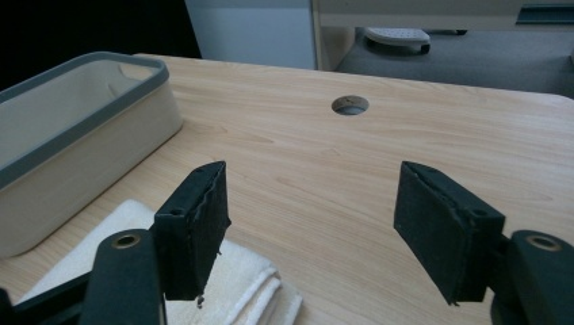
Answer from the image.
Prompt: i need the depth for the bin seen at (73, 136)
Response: The bin seen at (73, 136) is at a depth of 286 mm.

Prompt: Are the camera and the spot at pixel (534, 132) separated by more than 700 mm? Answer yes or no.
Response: No.

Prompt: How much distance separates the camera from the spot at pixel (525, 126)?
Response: Along the camera's viewing axis, the spot at pixel (525, 126) is 317 mm out.

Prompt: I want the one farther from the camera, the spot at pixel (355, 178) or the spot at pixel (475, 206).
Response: Comparing the spot at pixel (355, 178) with the spot at pixel (475, 206), the object at greater depth is the spot at pixel (355, 178).

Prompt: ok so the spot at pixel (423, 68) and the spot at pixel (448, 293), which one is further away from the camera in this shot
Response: From the camera's viewpoint, the farther of the spot at pixel (423, 68) and the spot at pixel (448, 293) is the spot at pixel (423, 68).

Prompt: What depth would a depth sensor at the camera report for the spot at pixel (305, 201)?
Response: The scene depth at the spot at pixel (305, 201) is 286 mm.

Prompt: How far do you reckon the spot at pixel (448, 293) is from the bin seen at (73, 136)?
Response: In the real scene, the spot at pixel (448, 293) and the bin seen at (73, 136) are separated by 332 mm, point to point.

